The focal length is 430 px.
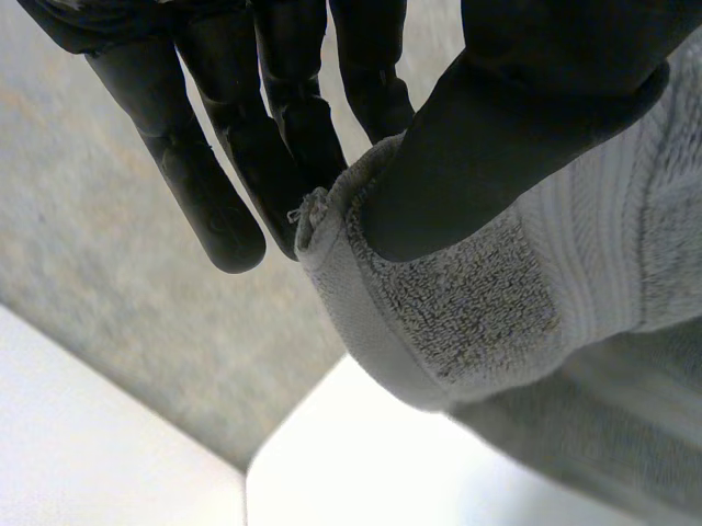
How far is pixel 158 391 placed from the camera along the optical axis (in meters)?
0.660

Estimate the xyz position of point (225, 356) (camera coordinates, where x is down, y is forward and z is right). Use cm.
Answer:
(14.3, 68.0, -20.0)

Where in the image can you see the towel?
(461, 308)

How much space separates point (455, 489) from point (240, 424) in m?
0.402

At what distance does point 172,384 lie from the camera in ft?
2.178

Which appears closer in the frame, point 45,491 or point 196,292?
point 45,491

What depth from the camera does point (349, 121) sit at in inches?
26.49

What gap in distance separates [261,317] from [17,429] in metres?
0.327

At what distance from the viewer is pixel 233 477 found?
666 mm

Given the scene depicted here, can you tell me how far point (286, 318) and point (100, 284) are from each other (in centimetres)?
27.5

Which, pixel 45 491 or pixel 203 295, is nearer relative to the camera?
pixel 45 491

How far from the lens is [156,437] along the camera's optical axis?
0.606 m

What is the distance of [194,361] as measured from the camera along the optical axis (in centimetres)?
66.8

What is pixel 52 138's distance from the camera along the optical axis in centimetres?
56.6

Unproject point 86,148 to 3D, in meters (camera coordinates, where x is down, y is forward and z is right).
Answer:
(-0.161, 0.580, -0.361)

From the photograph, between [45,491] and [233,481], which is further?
[233,481]

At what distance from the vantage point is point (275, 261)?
2.223 feet

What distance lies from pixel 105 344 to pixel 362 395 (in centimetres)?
38.3
